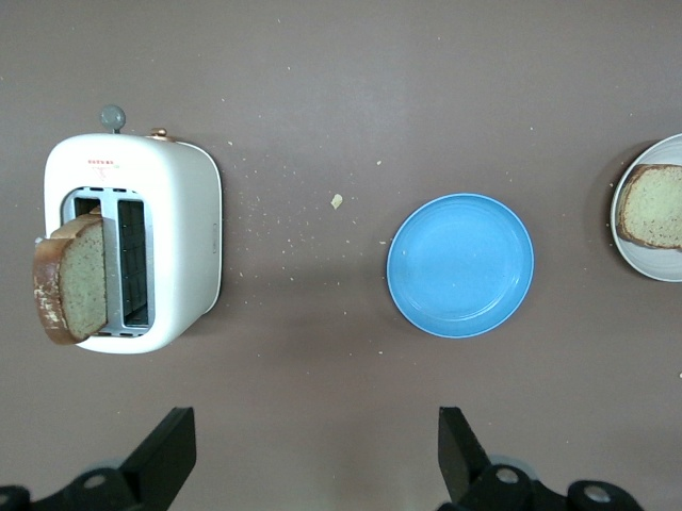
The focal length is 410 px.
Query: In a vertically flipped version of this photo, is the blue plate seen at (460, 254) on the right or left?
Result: right
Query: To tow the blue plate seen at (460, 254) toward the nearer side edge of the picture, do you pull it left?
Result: no
